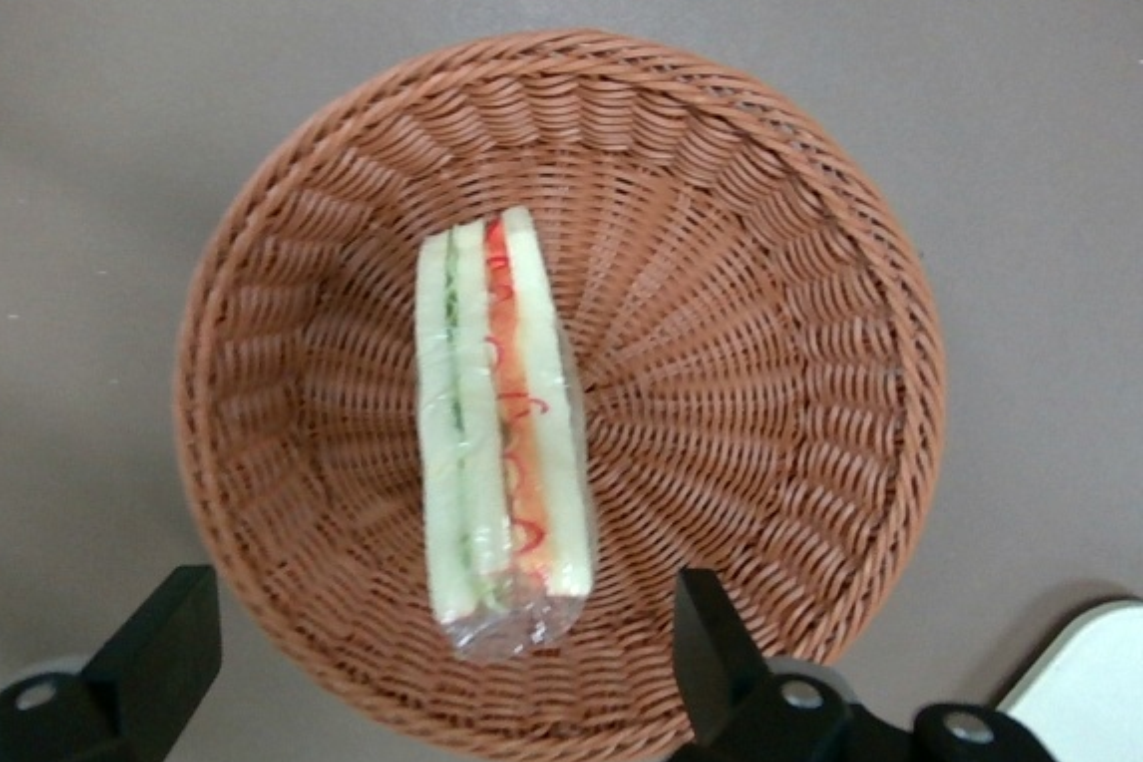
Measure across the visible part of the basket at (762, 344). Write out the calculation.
Actual span: about 28.9 cm
Edge pixels: (228, 578), (889, 210)
Span in pixels = sqrt((889 - 228)^2 + (578 - 210)^2) = 757 px
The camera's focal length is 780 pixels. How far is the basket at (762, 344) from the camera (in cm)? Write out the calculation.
Depth = focal length * actual span / span in pixels = 780 * 28.9 / 757 = 29.8 cm
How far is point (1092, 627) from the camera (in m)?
0.351
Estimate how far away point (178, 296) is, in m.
0.345
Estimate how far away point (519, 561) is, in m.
0.229
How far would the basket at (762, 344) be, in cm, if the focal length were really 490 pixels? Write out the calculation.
Depth = focal length * actual span / span in pixels = 490 * 28.9 / 757 = 18.7 cm
